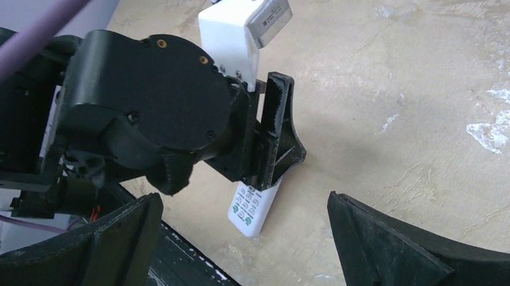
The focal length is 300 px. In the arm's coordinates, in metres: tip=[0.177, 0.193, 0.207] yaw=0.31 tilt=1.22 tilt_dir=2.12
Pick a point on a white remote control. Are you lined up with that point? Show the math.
White remote control: at (252, 201)
Going straight down, the gripper lands at: (354, 219)
Offset right in the image ~ -0.102 m
Offset up in the image ~ 0.022 m
Image right, in the arm's axes = (cos(yaw), sin(yaw)) = (cos(0.31), sin(0.31)) = (0.952, 0.305)
Image up, in the arm's axes = (-sin(yaw), cos(yaw)) = (-0.305, 0.952)
Move = offset right * image right + offset up * image up = -0.102 * (0.952, 0.305) + 0.022 * (-0.305, 0.952) = (-0.104, -0.010) m
Target = tip + move = (0.177, 0.193) + (-0.104, -0.010) = (0.073, 0.183) m
Distance to move = sqrt((-0.104)**2 + (-0.010)**2) = 0.104 m
Lined up (within 0.02 m)? 0.104 >= 0.02, so no
